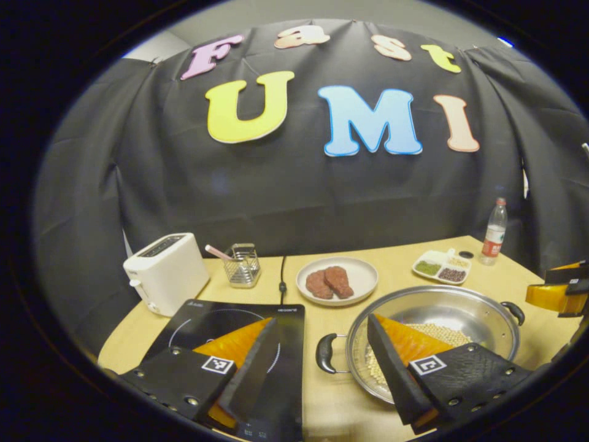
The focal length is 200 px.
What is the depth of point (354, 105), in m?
0.583
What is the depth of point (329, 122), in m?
0.597
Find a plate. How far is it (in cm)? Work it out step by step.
Location: (361, 272)
Endpoints: (296, 281), (377, 281)
Span in pixels = 377 - 296 = 81 px
Actual span ≈ 21.6 cm
Depth = focal length * actual span / span in pixels = 200 * 21.6 / 81 = 53.3 cm
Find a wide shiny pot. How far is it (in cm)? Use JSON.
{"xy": [454, 307], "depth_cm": 29.0}
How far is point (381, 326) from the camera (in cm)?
12.0
